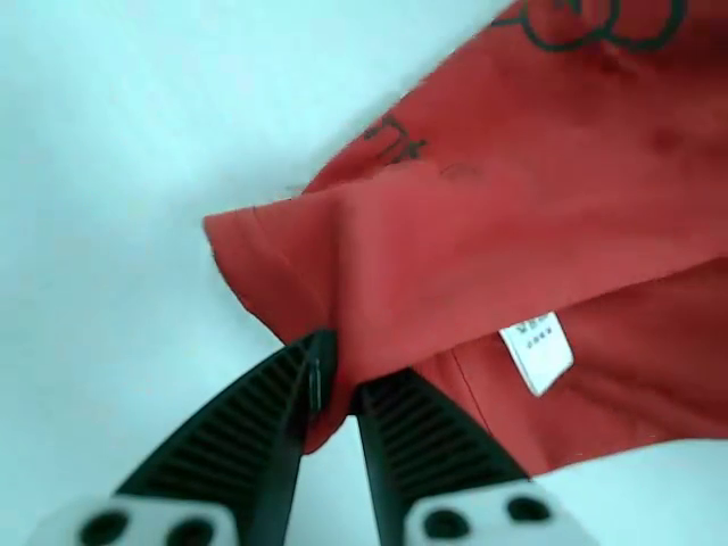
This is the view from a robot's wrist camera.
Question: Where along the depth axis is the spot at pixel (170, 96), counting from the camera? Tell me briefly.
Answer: The distance from the camera to the spot at pixel (170, 96) is 7.3 inches.

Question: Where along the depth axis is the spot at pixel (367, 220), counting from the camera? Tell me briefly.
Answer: The distance from the camera to the spot at pixel (367, 220) is 5.8 inches.

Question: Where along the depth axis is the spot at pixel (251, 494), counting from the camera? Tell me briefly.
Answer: The distance from the camera to the spot at pixel (251, 494) is 3.2 inches.

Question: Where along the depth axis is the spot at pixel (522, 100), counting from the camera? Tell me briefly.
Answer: The distance from the camera to the spot at pixel (522, 100) is 6.7 inches.

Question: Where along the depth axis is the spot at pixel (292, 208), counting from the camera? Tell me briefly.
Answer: The distance from the camera to the spot at pixel (292, 208) is 6.2 inches.

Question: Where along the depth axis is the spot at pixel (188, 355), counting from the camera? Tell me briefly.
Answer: The distance from the camera to the spot at pixel (188, 355) is 8.6 inches.

